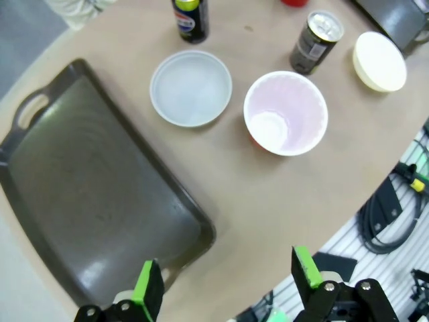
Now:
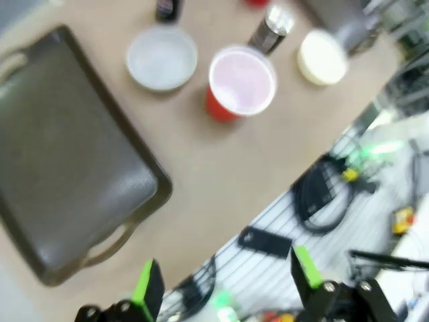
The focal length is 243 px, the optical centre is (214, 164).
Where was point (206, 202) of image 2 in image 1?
[255, 244]
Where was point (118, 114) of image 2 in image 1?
[151, 155]
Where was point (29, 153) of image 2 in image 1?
[65, 199]
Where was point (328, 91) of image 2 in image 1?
[390, 98]
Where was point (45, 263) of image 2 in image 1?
[92, 303]
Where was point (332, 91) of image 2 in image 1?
[395, 97]
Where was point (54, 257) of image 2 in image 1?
[100, 298]
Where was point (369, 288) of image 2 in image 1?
on the gripper
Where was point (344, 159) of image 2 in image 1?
[412, 168]
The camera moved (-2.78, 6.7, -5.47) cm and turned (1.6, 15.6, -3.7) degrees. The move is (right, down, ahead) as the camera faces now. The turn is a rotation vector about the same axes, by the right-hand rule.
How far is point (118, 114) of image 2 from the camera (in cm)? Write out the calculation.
Same point in image 1: (151, 155)
Lens distortion: too large to triangulate
Estimated depth ~ 36.2 cm
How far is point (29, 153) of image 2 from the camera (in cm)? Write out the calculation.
Same point in image 1: (65, 199)
Lens distortion: too large to triangulate
Estimated depth ~ 32.5 cm
